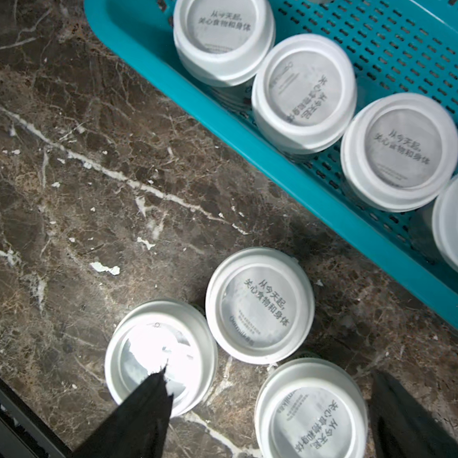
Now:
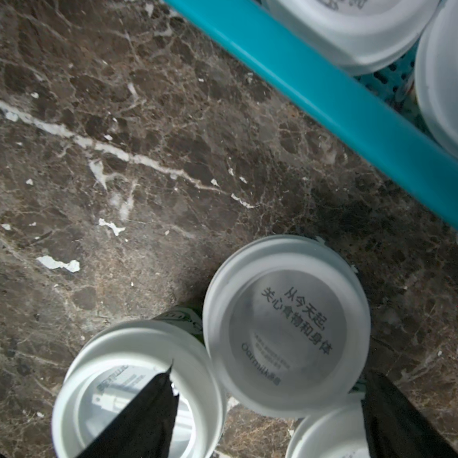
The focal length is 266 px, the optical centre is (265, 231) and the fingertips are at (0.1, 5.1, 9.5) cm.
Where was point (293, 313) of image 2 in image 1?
[264, 297]
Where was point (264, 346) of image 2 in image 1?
[244, 318]
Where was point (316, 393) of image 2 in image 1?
[275, 351]
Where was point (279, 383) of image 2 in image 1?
[253, 343]
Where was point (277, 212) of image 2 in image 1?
[264, 238]
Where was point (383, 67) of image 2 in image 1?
[322, 150]
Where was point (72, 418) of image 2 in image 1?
[117, 365]
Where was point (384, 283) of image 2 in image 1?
[342, 295]
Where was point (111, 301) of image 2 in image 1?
[139, 298]
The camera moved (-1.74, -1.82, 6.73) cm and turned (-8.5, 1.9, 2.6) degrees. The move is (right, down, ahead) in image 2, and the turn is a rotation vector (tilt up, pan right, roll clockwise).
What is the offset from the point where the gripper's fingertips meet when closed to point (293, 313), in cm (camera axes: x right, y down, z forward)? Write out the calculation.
Same point in image 1: (264, 297)
Lens distortion: small
With the camera's turn undone = (264, 297) rotated by (8.5, -1.9, -2.6) degrees = (257, 257)
Shift in y = 257 − 313 = -56 px
Pixels from centre = 257 − 231 = 26 px
Depth = (focal length × move down − pixels from centre × move ahead) / shift = (266 × (-1.82) − 26 × 6.73) / (-56) = (-484.12 − 174.98) / (-56) = -659.1 / (-56) = 11.8 cm
Right of the camera ≈ 1.3 cm
Down from the camera ≈ 3.4 cm
From the fingertips = (right, down, depth) − fingertips = (1.3, 3.4, 11.8) − (0.1, 5.1, 9.5) = (1.2, -1.7, 2.3) cm
Would closing now pinch that exact spot? no
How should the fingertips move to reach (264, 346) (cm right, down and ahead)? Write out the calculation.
Same point in image 1: (244, 318)
Lens distortion: small
With the camera's turn undone = (244, 318) rotated by (8.5, -1.9, -2.6) degrees = (239, 277)
Shift in y = 277 − 346 = -69 px
Pixels from centre = 277 − 231 = 46 px
Depth = (focal length × move down − pixels from centre × move ahead) / shift = (266 × (-1.82) − 46 × 6.73) / (-69) = (-484.12 − 309.58) / (-69) = -793.7 / (-69) = 11.5 cm
Right of the camera ≈ 0.0 cm
Down from the camera ≈ 4.6 cm
From the fingertips = (right, down, depth) − fingertips = (0.0, 4.6, 11.5) − (0.1, 5.1, 9.5) = (-0.1, -0.5, 2.0) cm
Would closing now pinch that exact spot? no
